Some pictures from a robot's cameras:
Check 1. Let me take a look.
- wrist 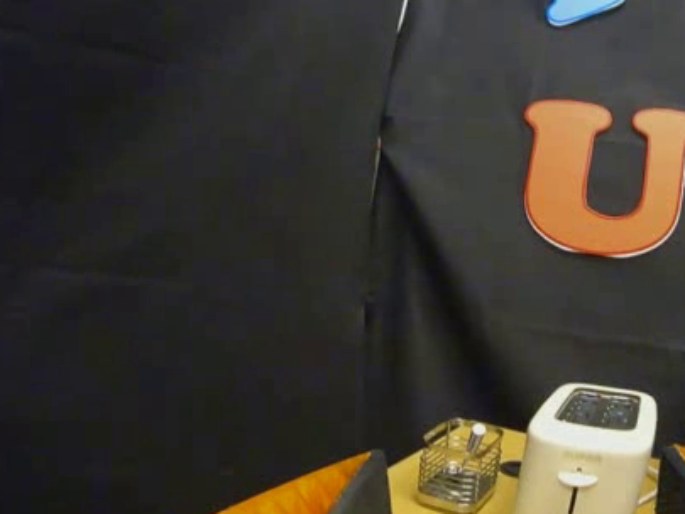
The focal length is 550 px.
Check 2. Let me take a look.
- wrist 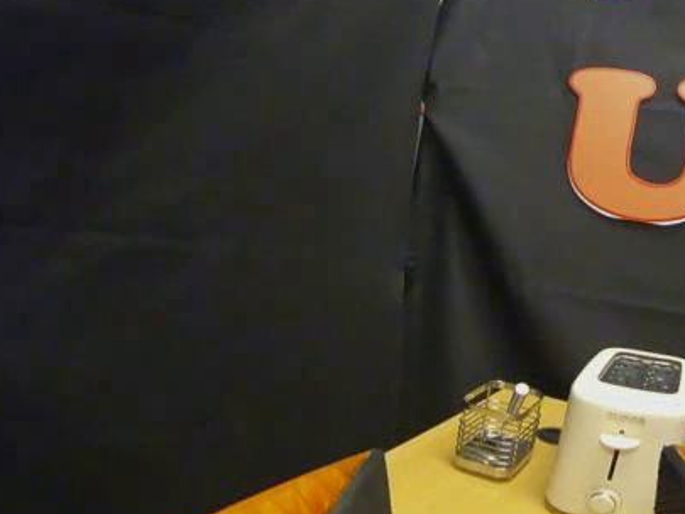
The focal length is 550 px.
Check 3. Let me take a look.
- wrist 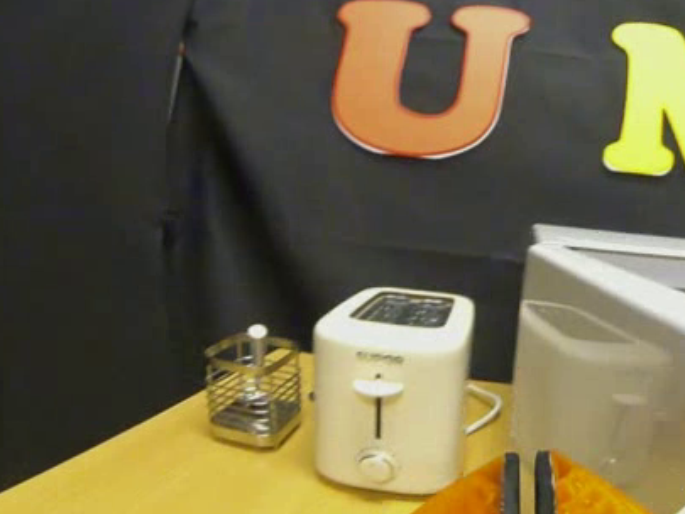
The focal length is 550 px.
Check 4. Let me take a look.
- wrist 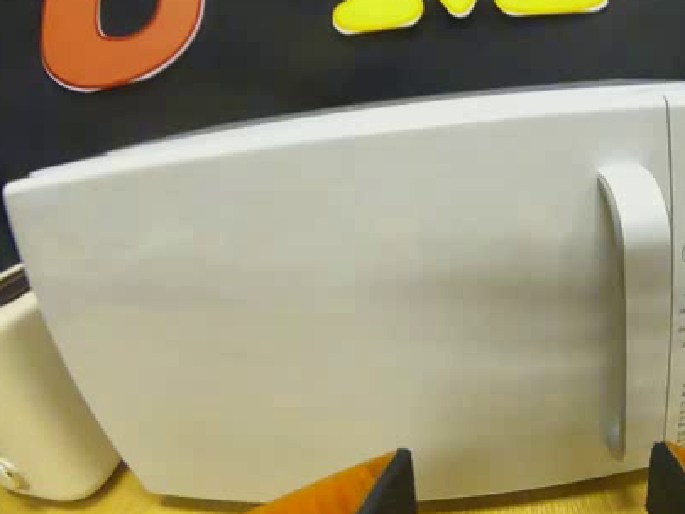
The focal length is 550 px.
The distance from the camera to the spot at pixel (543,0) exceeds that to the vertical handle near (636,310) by 14.1 inches.
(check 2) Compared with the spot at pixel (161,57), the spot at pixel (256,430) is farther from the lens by 6.9 inches.
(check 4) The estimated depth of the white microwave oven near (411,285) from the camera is 8.8 inches.
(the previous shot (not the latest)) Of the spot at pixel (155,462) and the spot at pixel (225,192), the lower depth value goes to the spot at pixel (155,462).
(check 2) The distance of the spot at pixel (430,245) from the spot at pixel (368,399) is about 13.5 inches.
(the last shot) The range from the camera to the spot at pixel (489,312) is 8.8 inches.
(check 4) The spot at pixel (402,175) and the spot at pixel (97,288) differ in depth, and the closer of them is the spot at pixel (402,175).
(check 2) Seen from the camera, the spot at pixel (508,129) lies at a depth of 34.6 inches.
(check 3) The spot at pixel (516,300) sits 30.5 inches from the camera.
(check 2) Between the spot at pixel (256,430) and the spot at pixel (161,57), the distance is 26.1 inches.
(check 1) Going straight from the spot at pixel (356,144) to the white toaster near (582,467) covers 27.9 inches.
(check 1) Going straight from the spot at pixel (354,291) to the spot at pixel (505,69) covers 20.9 inches.
